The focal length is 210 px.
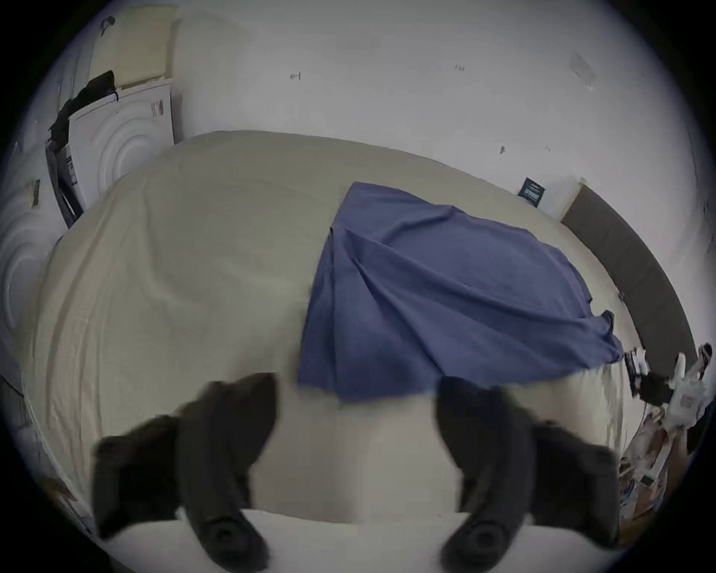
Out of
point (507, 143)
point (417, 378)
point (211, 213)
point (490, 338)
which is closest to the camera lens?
point (417, 378)

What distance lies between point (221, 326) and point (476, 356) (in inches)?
9.14

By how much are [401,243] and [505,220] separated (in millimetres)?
429

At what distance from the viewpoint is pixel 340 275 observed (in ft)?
0.66

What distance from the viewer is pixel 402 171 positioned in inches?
20.48

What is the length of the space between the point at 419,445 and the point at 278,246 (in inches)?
9.44

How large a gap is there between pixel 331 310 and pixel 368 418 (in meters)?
0.09

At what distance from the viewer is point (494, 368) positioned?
0.548 ft

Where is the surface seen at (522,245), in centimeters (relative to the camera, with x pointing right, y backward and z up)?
(32.9, -33.6, 8.5)

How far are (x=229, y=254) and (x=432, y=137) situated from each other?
93.0 centimetres

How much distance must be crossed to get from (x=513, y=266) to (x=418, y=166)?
0.50 m

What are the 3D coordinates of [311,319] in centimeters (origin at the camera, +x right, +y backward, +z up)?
(-4.0, -17.6, -2.8)

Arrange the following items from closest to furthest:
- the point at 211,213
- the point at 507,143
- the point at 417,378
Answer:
the point at 417,378 < the point at 211,213 < the point at 507,143

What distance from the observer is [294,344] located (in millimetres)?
162

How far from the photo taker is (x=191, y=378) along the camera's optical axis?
4.84 inches

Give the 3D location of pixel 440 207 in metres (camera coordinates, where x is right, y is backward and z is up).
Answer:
(0.145, -0.338, 0.141)

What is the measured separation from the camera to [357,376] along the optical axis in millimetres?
151

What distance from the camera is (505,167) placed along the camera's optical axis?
774 mm

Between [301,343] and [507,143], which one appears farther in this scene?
[507,143]

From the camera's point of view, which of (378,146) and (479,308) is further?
(378,146)

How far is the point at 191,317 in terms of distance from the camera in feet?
0.51

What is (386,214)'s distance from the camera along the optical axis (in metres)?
0.30

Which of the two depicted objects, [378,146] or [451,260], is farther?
[378,146]
